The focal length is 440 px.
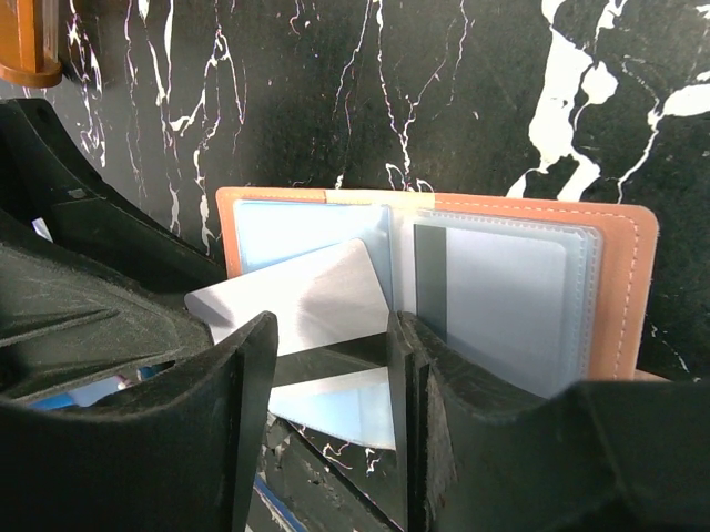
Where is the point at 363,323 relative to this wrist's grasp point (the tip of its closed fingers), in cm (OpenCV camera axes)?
(1.1, 0.2, 0.9)

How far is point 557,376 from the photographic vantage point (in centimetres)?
11.6

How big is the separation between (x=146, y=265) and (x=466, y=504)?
0.573ft

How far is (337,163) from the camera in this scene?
0.16 meters

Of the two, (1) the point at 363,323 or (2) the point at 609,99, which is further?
(1) the point at 363,323

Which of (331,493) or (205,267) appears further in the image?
(331,493)

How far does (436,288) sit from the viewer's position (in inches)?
5.39

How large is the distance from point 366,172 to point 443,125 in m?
0.03

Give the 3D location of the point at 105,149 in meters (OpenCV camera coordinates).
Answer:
(-0.177, -0.086, 0.306)

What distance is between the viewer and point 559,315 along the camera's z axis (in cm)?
11.2

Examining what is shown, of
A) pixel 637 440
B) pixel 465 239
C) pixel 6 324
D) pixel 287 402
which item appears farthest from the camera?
pixel 287 402

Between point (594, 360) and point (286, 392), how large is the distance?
0.12m

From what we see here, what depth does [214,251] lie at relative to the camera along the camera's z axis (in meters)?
0.24

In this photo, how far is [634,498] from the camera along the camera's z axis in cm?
3.3

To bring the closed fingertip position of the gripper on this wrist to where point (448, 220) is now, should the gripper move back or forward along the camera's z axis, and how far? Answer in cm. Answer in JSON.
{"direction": "back", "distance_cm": 2.0}

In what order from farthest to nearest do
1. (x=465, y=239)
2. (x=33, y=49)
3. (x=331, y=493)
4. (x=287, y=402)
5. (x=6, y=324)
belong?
(x=33, y=49) > (x=331, y=493) > (x=287, y=402) > (x=6, y=324) > (x=465, y=239)

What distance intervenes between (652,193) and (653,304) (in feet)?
0.09

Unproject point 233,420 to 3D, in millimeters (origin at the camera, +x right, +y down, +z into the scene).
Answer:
(-26, 32, 92)

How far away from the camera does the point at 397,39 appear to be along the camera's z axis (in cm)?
13.1

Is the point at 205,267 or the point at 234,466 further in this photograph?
the point at 205,267

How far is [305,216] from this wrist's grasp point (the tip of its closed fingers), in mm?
40

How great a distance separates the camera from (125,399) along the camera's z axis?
7.7 centimetres

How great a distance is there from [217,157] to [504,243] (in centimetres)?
15.1

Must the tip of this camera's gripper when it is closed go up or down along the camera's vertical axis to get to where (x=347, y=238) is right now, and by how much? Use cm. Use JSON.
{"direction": "up", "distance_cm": 2.8}

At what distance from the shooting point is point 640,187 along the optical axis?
9.9 cm

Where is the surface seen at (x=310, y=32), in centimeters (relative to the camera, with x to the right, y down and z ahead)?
(-1.6, -8.4, 15.3)

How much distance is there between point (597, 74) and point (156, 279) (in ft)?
0.60
